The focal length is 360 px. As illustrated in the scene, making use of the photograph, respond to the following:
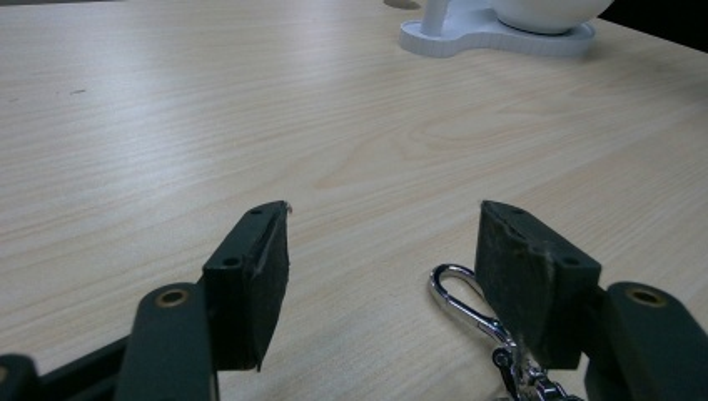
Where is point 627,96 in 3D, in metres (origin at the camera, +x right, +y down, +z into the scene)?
(0.237, -0.091, 0.312)

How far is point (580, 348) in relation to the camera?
0.231ft

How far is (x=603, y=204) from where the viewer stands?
0.647 ft

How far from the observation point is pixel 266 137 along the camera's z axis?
0.212 meters

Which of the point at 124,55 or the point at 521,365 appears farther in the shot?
the point at 124,55

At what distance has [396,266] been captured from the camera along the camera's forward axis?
153 mm

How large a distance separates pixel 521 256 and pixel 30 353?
0.147 m

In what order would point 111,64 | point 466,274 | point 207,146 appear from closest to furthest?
point 466,274
point 207,146
point 111,64

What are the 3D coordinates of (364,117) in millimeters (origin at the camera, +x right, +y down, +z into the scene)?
(7, -55, 240)

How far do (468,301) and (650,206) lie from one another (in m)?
0.138

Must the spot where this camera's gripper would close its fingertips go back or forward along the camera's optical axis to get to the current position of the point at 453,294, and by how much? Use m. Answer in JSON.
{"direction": "forward", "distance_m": 0.031}

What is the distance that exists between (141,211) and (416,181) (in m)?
0.135

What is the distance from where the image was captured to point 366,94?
0.265 meters

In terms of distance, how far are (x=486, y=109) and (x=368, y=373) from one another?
8.43 inches

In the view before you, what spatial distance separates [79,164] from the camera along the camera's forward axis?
0.179 meters

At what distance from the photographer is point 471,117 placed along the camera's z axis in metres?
0.254

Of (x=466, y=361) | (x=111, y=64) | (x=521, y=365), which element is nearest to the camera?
(x=521, y=365)

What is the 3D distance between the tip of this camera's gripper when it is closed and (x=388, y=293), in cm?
4.1

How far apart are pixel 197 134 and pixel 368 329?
0.149 m

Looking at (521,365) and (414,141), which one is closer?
(521,365)

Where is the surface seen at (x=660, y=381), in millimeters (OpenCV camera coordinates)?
(39, 23, 46)

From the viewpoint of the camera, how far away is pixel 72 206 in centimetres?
15.9

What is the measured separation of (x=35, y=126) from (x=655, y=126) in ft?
1.356

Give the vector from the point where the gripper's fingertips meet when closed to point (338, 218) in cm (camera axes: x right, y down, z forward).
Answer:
(-1.7, 0.1, 5.7)

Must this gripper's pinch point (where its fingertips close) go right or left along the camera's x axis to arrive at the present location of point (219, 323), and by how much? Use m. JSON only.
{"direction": "left", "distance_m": 0.036}

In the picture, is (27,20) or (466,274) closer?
(466,274)

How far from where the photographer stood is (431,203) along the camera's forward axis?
0.185 m
